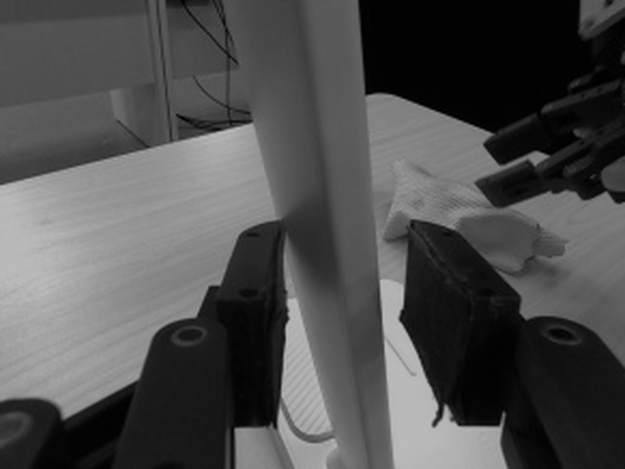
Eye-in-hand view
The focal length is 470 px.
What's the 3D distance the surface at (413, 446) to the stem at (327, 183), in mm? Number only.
193
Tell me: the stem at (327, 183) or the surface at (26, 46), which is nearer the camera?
stem at (327, 183)
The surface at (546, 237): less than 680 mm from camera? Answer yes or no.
Yes
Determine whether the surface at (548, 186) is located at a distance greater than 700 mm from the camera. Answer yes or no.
No
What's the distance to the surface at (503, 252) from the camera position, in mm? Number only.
363
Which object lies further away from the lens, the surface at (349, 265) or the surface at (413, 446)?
surface at (413, 446)
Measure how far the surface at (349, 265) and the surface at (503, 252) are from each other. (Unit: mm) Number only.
311
